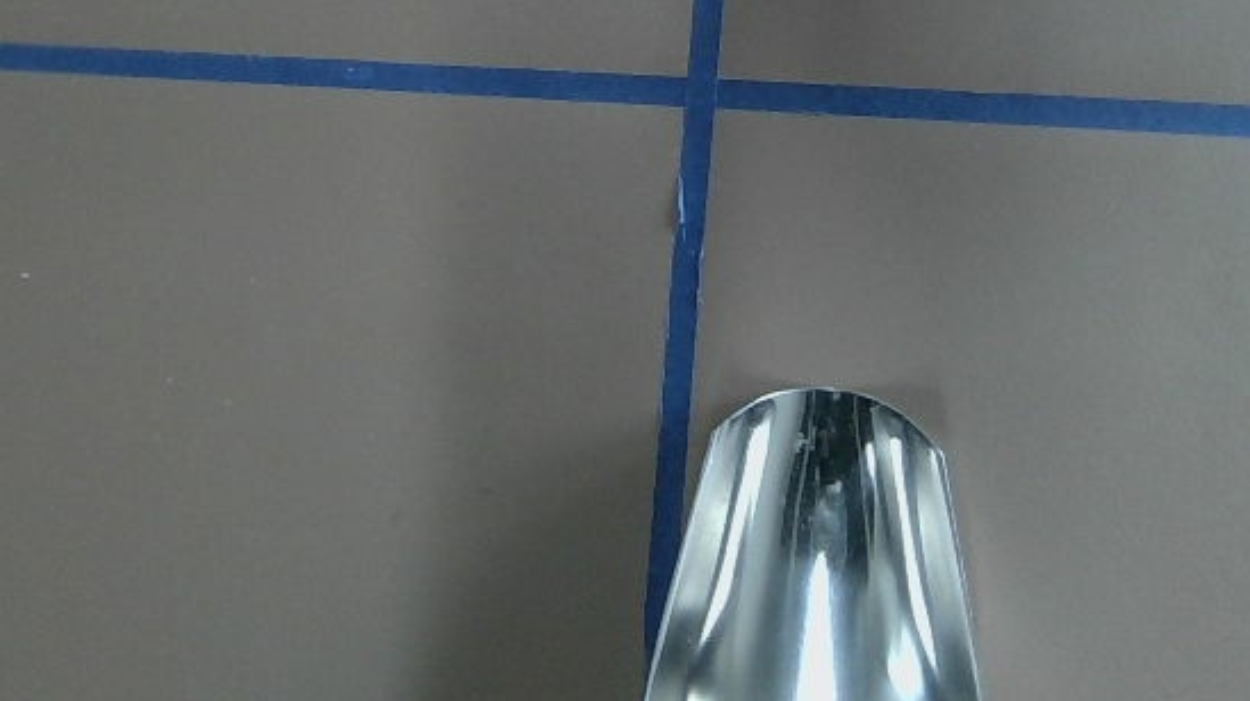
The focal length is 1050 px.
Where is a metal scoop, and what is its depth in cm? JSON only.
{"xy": [811, 658], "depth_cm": 31.3}
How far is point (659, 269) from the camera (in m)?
0.349
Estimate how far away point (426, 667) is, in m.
0.355
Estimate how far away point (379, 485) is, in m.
0.359
